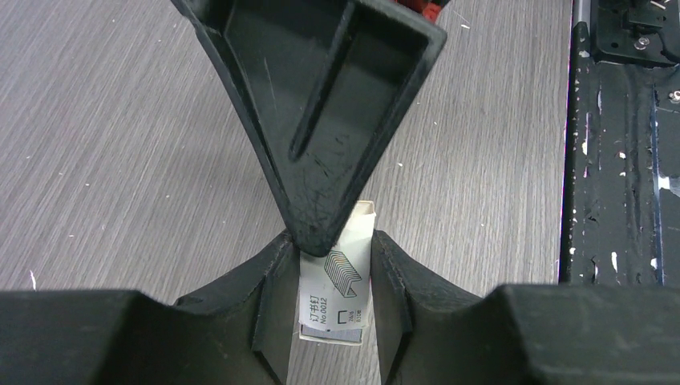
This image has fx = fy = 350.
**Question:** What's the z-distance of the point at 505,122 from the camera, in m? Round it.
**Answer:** 0.29 m.

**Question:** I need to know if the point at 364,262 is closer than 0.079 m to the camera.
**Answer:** No.

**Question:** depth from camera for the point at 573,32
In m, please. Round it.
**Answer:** 0.32 m.

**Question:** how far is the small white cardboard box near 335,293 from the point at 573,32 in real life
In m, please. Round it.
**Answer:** 0.35 m.

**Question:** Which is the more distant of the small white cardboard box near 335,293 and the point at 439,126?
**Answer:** The point at 439,126.

